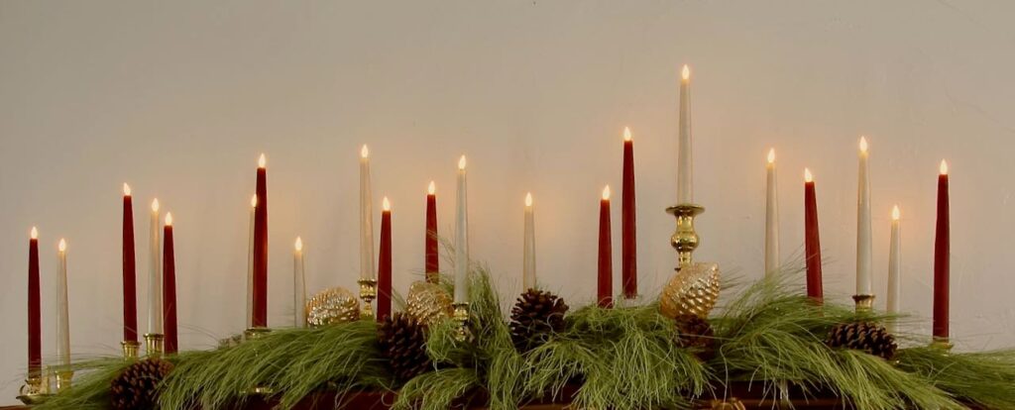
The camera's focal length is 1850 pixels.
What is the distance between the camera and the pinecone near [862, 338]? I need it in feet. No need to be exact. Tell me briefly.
Approximately 8 ft.
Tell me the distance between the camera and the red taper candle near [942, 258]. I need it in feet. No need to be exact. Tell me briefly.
9 ft, roughly.
